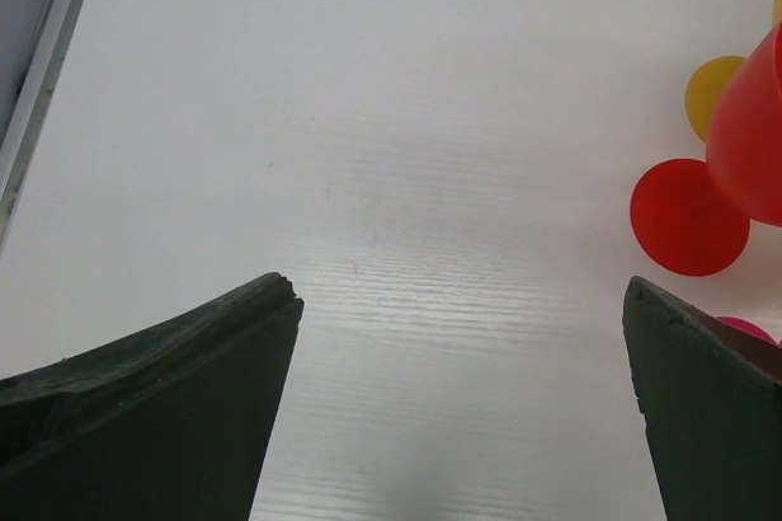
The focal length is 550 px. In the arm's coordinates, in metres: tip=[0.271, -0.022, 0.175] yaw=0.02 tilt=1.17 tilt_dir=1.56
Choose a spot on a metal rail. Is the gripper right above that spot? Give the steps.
Metal rail: at (5, 165)
Spot straight below the gripper: (450, 335)
Gap right in the image ≈ -0.274 m
Gap up in the image ≈ 0.099 m
Image right, in the arm's axes = (cos(yaw), sin(yaw)) = (cos(0.02), sin(0.02)) = (1.000, 0.020)
Image up, in the arm's axes = (-sin(yaw), cos(yaw)) = (-0.020, 1.000)
Move = gap right × image right + gap up × image up = -0.274 × (1.000, 0.020) + 0.099 × (-0.020, 1.000) = (-0.276, 0.094) m
Goal = tip + move = (0.271, -0.022) + (-0.276, 0.094) = (-0.005, 0.072) m
Distance to move = √((-0.276)² + 0.094²) = 0.292 m
Lined up (within 0.02 m)? 0.292 ≥ 0.02, so no
